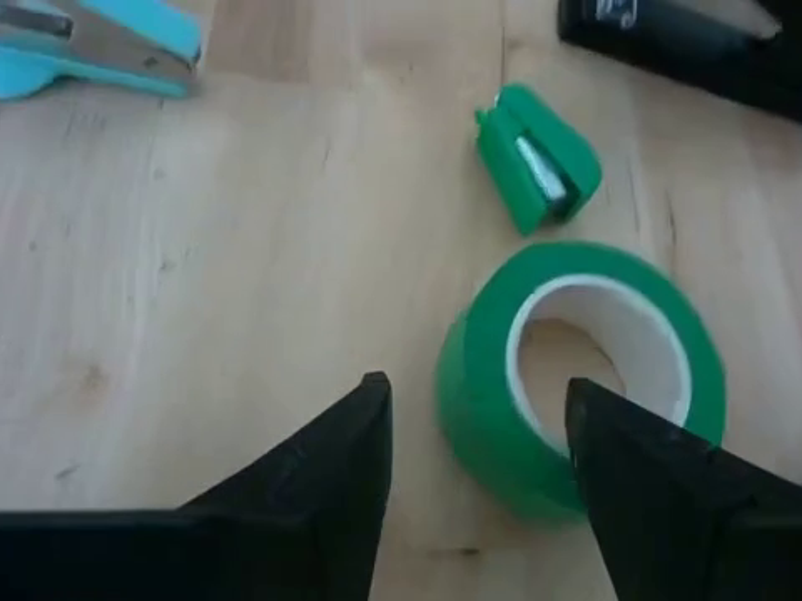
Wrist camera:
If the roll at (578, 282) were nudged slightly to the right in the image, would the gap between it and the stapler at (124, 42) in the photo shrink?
No
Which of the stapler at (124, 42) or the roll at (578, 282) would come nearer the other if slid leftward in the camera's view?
The roll
